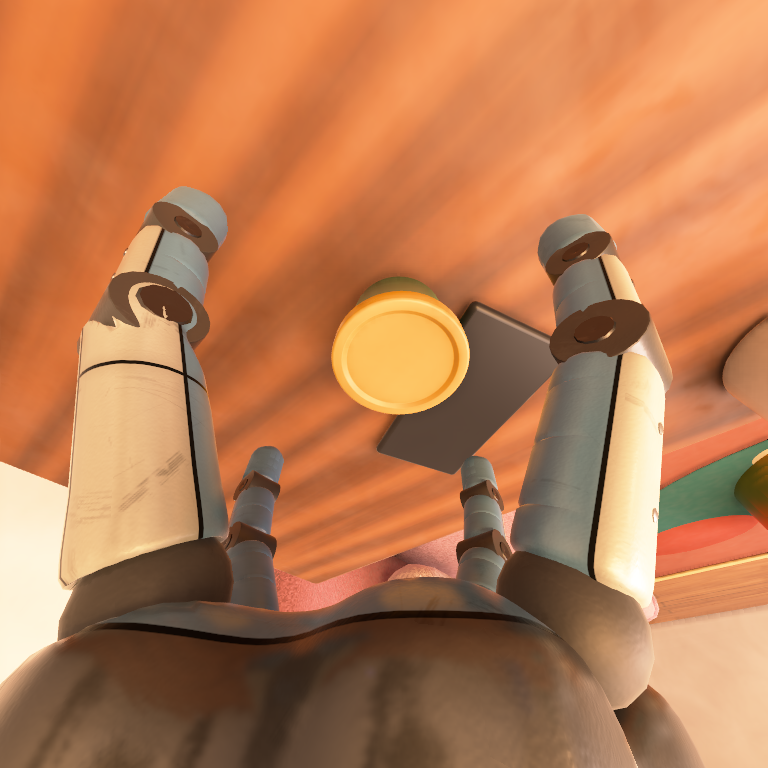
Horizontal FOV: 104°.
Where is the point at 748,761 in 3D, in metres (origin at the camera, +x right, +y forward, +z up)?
(2.968, 2.429, -3.074)

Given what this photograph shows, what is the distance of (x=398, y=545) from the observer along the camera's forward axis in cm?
35.4

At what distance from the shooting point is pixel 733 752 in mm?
2493

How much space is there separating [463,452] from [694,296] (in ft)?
0.55

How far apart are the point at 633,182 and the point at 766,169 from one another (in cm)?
5.6

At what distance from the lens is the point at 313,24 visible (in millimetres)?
108

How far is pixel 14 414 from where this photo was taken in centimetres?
23.0

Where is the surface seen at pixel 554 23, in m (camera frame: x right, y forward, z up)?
(0.061, 0.107, 0.129)

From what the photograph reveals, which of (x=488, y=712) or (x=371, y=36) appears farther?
(x=371, y=36)

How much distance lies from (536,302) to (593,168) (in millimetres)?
62

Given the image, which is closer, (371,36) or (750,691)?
(371,36)

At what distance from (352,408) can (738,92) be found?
9.23 inches

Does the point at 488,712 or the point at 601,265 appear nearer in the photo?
the point at 488,712

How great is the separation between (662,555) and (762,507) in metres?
0.94

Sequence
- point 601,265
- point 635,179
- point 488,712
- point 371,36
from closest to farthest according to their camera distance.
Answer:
1. point 488,712
2. point 601,265
3. point 371,36
4. point 635,179

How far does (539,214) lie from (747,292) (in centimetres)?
13.2

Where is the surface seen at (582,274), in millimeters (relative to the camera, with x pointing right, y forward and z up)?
(49, 74, 27)

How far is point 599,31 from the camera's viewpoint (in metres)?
0.11

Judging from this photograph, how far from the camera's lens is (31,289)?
0.17 meters

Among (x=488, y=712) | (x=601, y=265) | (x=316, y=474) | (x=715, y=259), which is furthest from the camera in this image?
(x=316, y=474)

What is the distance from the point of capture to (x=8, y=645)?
25.45 inches

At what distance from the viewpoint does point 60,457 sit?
0.26 meters

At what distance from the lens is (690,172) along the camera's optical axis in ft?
0.43
